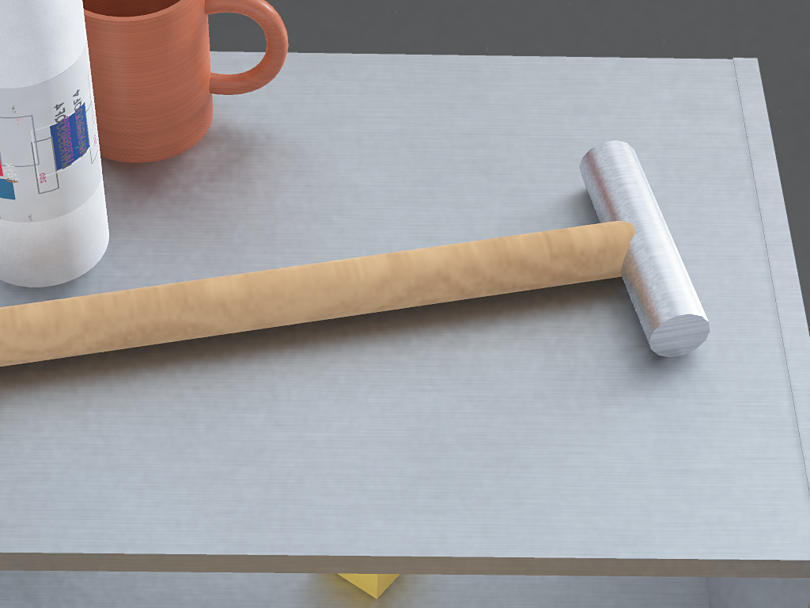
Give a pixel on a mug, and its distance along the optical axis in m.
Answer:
[165, 71], 0.927 m

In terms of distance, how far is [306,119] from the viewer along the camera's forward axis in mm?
986

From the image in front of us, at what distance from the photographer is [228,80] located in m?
0.966

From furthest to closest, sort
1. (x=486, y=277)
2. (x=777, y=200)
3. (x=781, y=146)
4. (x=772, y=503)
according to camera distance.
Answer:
(x=781, y=146) → (x=777, y=200) → (x=486, y=277) → (x=772, y=503)

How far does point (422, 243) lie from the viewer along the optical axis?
93.0 centimetres

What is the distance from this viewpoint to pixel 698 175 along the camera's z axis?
3.167 ft

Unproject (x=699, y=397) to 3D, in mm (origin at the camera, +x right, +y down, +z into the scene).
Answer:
(125, 40, 871)

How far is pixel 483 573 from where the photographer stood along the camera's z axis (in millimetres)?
820

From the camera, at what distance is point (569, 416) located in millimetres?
862

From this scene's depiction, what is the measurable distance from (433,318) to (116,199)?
0.161 metres

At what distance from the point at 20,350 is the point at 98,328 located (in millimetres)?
34

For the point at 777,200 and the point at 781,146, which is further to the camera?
the point at 781,146

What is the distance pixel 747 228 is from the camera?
942 mm

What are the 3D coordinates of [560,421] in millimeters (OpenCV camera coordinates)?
(65, 49, 861)

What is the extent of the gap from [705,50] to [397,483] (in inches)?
77.59

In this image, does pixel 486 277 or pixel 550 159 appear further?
pixel 550 159

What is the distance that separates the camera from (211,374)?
0.874 meters

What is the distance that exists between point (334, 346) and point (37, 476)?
0.457 ft
